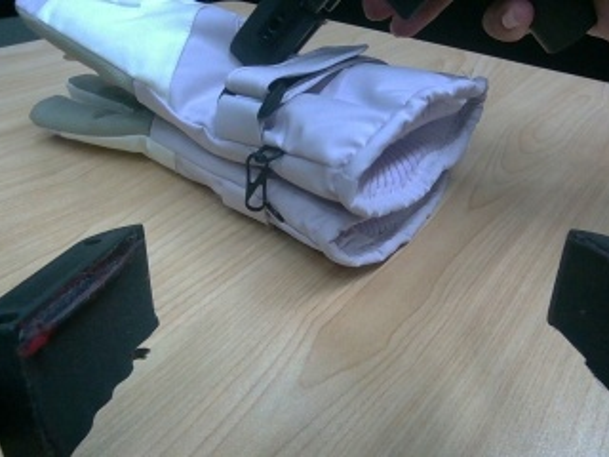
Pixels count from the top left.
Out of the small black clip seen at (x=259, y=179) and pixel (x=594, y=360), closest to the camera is pixel (x=594, y=360).
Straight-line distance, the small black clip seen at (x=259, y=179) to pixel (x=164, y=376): 3.3 inches.
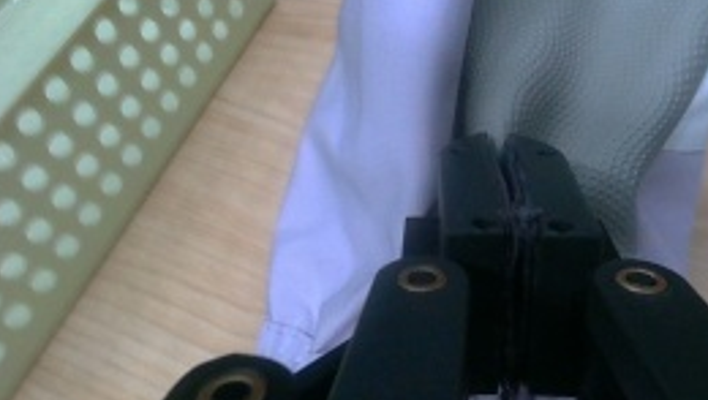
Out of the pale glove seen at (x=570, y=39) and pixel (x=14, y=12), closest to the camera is the pale glove seen at (x=570, y=39).
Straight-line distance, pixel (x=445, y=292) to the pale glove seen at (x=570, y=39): 2.8 inches.
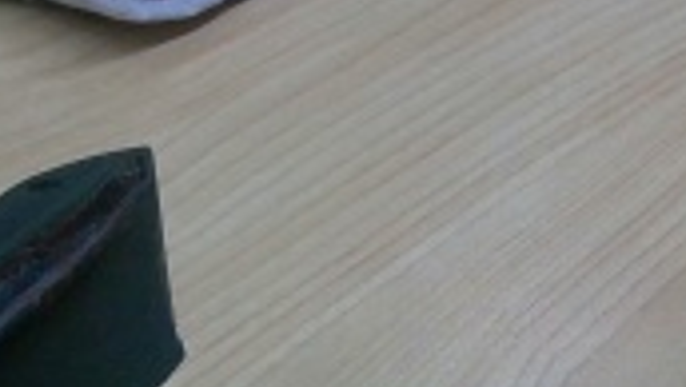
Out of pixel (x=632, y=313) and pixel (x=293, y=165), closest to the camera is pixel (x=632, y=313).
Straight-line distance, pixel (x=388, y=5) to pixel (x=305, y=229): 3.8 inches.
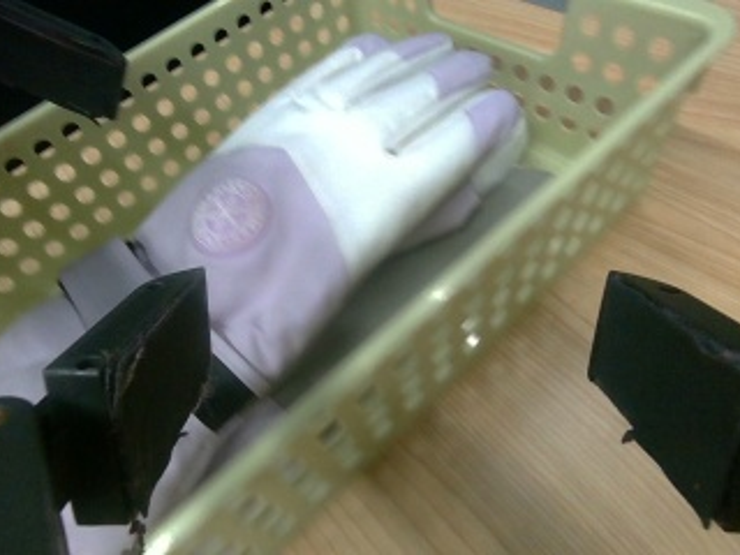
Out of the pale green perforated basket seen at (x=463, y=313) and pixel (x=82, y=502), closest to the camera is pixel (x=82, y=502).
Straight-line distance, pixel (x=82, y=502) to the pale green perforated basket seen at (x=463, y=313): 4.7 inches.
